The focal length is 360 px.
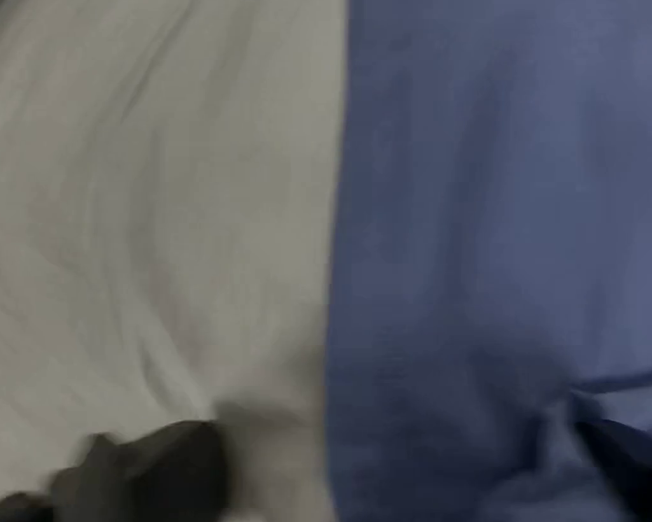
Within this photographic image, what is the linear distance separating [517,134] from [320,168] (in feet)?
0.315

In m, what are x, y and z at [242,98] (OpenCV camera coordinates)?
(-0.034, -0.062, 0.129)

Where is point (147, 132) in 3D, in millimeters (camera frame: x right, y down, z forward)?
(-80, -55, 143)

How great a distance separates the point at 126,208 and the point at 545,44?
0.723ft

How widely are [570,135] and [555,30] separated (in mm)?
69

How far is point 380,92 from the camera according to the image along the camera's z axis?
0.163 meters

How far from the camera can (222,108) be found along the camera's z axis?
0.131 m

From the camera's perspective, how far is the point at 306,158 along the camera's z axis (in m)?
0.121

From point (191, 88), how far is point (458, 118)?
118 mm

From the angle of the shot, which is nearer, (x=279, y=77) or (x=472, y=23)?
(x=279, y=77)

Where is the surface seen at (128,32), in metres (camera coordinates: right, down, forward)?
(-0.116, -0.124, 0.159)

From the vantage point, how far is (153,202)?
139mm

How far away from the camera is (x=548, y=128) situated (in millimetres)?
141

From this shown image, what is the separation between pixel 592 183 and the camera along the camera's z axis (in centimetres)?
13.3

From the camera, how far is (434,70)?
0.517 ft

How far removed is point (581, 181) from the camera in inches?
5.31

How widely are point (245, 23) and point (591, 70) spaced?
6.89 inches

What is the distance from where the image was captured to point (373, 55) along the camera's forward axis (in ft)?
0.538

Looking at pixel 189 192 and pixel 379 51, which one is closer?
pixel 189 192

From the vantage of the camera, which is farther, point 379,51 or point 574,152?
point 379,51

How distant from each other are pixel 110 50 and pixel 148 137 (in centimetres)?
7.7
